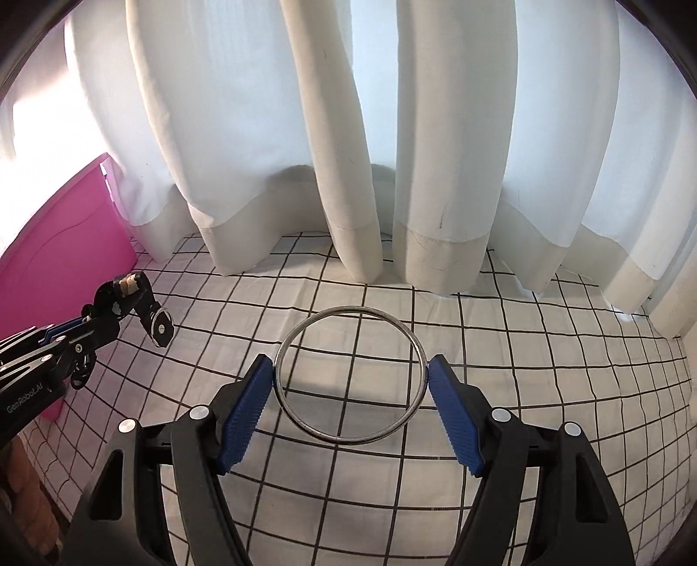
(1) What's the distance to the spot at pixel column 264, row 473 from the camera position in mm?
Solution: approx. 154 mm
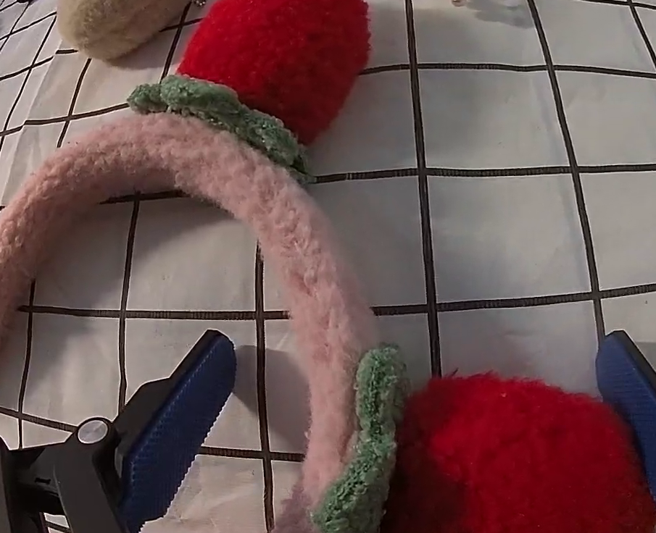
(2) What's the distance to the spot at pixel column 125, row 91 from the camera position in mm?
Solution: approx. 156 mm
